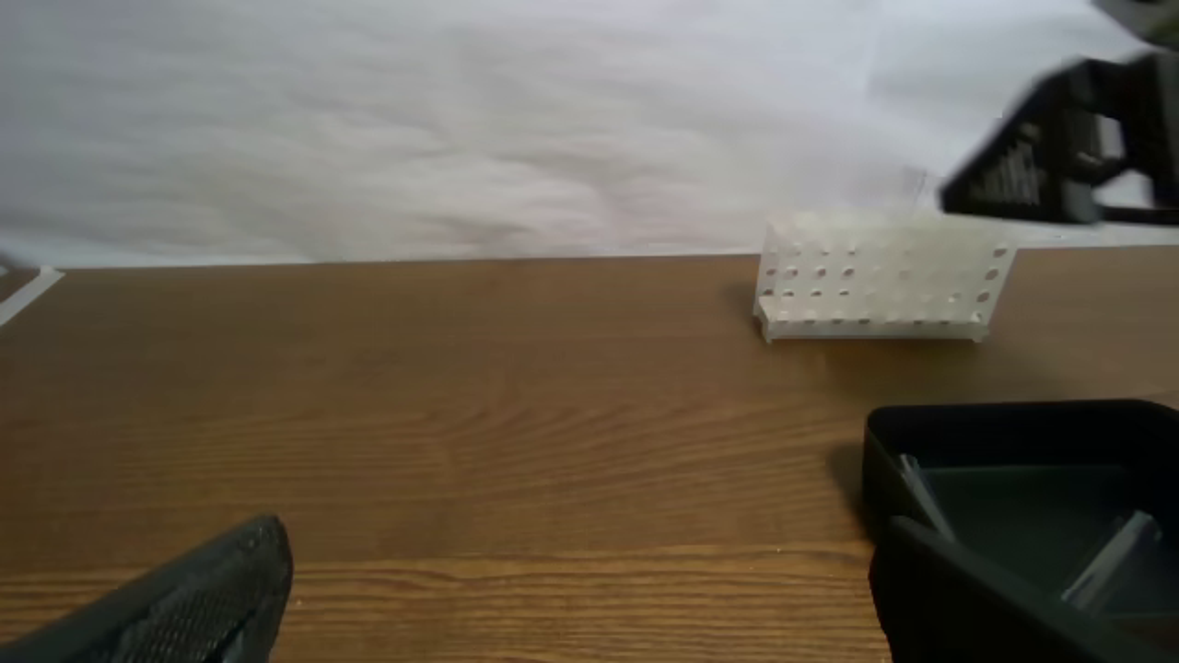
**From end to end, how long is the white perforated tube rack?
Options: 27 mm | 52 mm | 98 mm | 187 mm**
187 mm

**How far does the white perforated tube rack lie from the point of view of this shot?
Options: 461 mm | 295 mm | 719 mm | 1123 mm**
461 mm

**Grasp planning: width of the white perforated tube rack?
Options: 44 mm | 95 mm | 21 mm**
95 mm

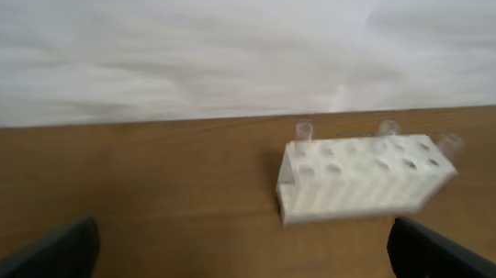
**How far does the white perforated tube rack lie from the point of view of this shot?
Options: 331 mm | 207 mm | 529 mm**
331 mm

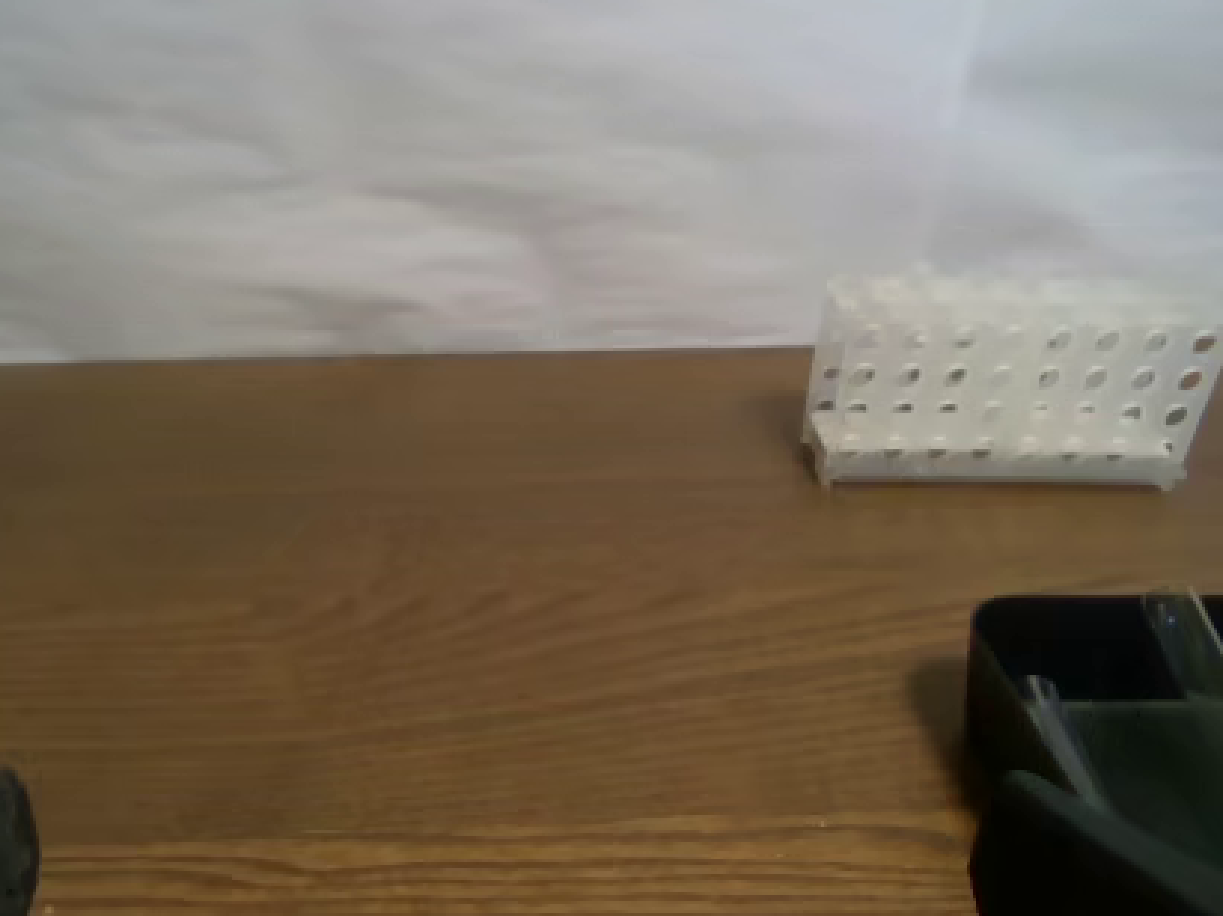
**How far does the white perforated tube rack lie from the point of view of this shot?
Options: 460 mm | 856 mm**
460 mm

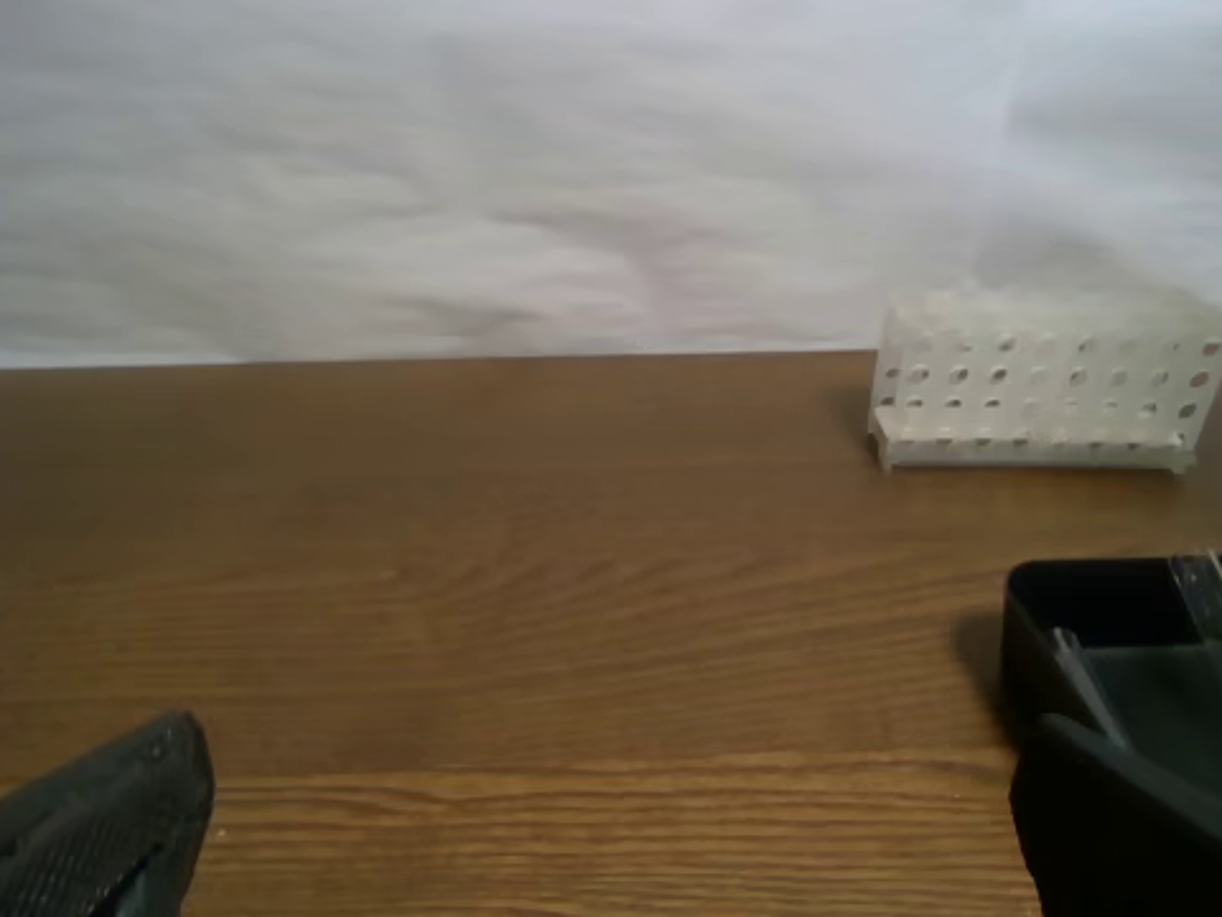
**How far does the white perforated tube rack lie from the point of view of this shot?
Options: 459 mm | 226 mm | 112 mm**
459 mm

